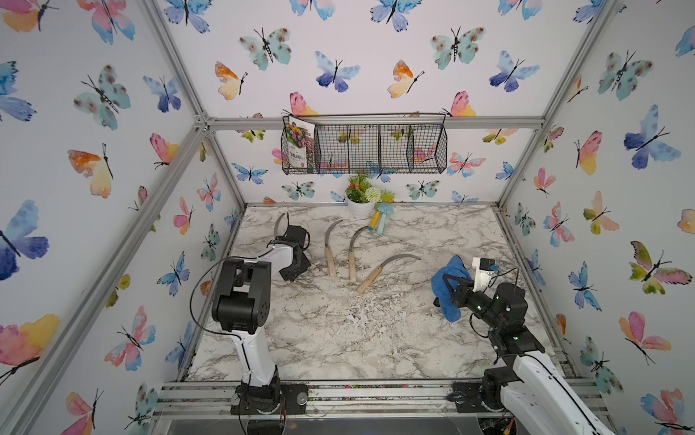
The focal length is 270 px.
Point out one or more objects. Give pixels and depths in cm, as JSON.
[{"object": "teal garden trowel", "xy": [385, 207], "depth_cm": 119.1}, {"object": "yellow handled garden tool", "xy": [374, 219], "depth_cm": 115.4}, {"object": "white pot with plant", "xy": [362, 198], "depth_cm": 107.1}]
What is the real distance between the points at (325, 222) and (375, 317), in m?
0.463
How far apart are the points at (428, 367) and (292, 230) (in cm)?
57.7
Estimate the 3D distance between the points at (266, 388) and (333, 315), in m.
0.311
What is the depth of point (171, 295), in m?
0.828
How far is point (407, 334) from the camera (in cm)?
87.4
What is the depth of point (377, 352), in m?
0.837
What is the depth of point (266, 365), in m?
0.636
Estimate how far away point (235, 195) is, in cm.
119.7
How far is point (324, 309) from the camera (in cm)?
92.3
